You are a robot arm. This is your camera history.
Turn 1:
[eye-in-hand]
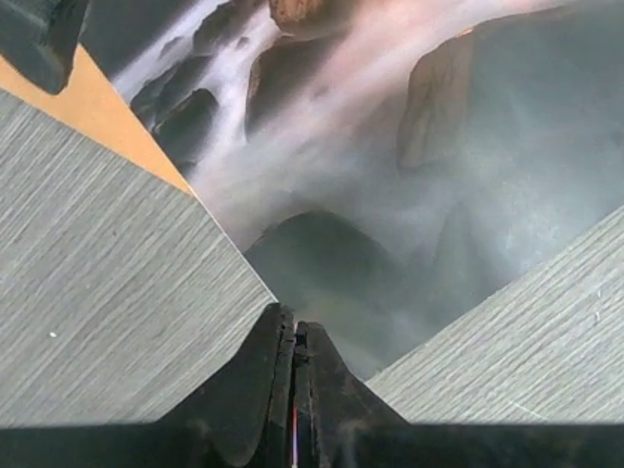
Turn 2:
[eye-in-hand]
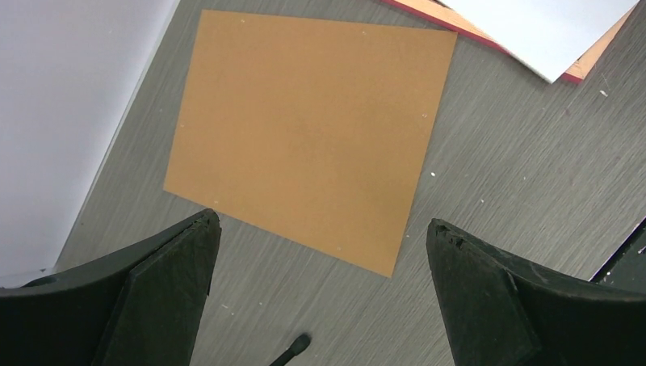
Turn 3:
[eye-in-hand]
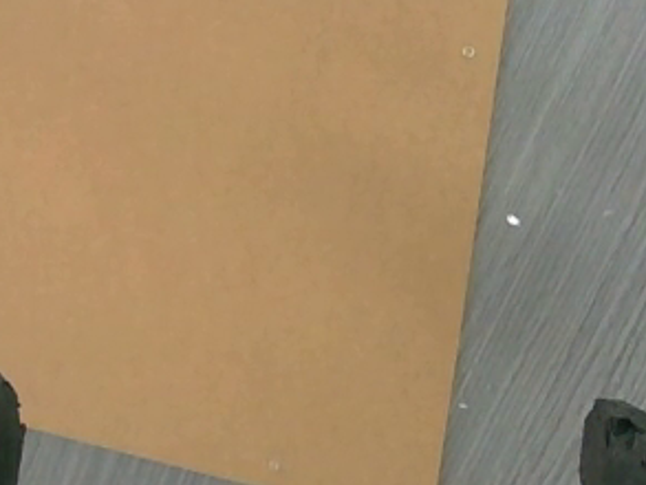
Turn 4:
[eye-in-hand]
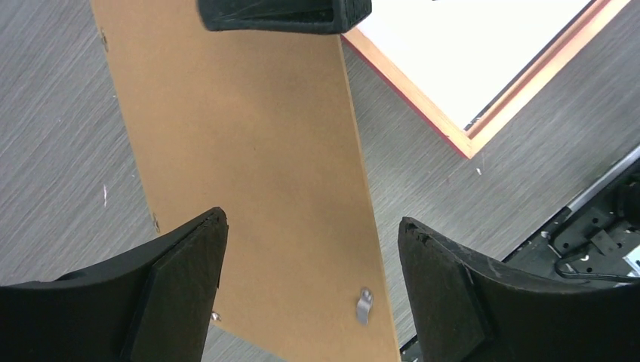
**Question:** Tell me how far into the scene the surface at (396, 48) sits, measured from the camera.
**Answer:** Approximately 33.8cm.

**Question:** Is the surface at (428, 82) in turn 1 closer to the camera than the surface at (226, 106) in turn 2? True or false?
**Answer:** True.

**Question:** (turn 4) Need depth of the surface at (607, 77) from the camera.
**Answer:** Approximately 34.0cm.

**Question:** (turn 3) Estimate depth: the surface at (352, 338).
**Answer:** Approximately 41.8cm.

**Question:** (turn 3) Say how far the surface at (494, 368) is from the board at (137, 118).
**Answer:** Approximately 20.2cm.

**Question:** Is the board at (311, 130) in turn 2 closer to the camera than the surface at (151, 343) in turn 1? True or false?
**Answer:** False.

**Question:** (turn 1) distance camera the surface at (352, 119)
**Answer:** Approximately 29.7cm.

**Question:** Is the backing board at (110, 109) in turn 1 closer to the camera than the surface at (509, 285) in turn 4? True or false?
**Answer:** False.

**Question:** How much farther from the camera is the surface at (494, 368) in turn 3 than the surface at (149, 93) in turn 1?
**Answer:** 8.5cm.

